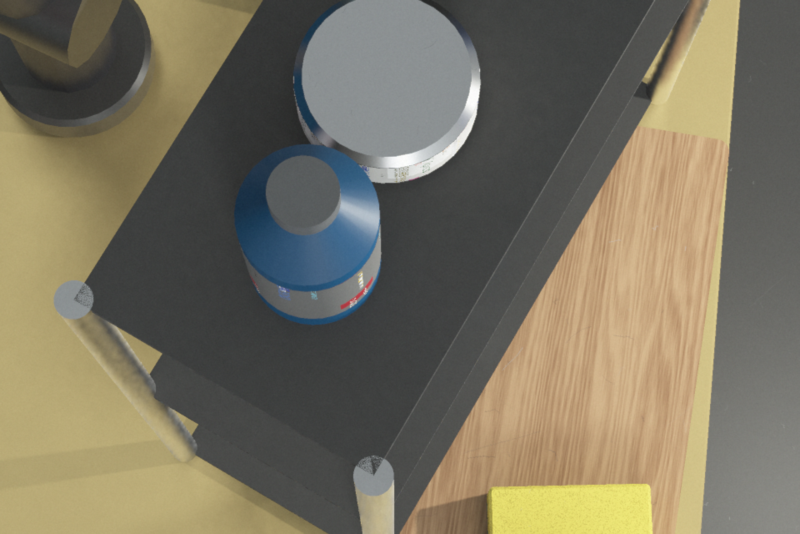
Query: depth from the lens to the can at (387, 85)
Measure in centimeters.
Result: 95 centimetres.
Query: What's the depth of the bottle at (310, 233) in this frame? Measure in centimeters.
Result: 85 centimetres.
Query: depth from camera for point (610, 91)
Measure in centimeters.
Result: 126 centimetres.
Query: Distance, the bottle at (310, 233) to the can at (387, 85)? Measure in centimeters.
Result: 12 centimetres.
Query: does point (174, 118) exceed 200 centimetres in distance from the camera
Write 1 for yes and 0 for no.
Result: 0
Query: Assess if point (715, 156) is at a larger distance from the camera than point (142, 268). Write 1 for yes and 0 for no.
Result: 1
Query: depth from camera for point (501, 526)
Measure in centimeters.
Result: 143 centimetres.
